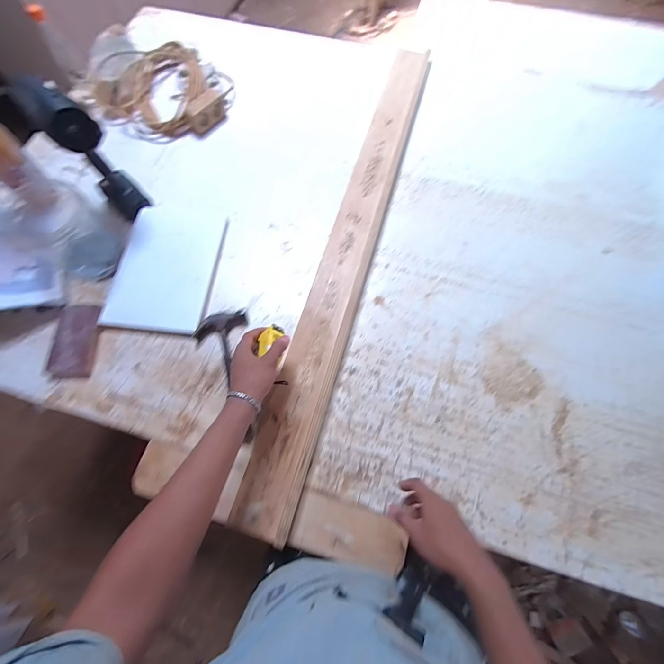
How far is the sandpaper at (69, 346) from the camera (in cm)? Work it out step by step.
Opposite edges: (80, 304), (67, 379)
True size ≈ 15.5 cm
Apparent size = √((80 - 67)² + (379 - 304)²) = 76 px
Focal length ≈ 320 px
Depth = focal length × true size / apparent size = 320 × 15.5 / 76 = 65.3 cm
